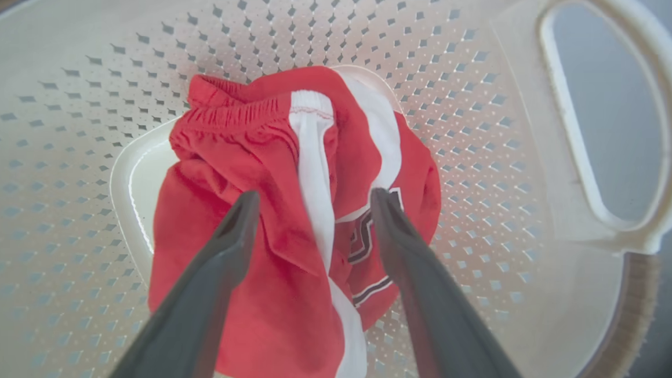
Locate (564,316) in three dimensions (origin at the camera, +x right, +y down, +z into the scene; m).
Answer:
(0.119, 0.067, 0.152)

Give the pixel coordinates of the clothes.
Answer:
(278,153)

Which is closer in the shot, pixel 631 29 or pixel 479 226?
pixel 631 29

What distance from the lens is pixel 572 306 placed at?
0.151m

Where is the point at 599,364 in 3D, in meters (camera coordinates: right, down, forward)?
(0.119, 0.079, 0.129)

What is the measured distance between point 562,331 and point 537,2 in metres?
0.161

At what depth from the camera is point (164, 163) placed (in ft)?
0.743

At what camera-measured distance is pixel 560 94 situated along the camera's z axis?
14.1 cm

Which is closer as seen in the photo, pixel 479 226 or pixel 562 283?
pixel 562 283

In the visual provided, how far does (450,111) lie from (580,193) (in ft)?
0.323

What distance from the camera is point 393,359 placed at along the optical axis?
0.178 metres

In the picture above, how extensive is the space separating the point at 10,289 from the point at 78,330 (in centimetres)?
4.3

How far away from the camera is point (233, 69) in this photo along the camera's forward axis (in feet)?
0.614

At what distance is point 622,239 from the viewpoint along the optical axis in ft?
0.437

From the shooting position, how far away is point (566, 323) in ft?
0.490

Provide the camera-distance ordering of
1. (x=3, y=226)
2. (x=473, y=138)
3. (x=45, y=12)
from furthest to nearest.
(x=473, y=138) → (x=3, y=226) → (x=45, y=12)

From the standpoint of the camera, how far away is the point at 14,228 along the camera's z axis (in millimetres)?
131

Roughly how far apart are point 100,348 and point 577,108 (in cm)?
28.9
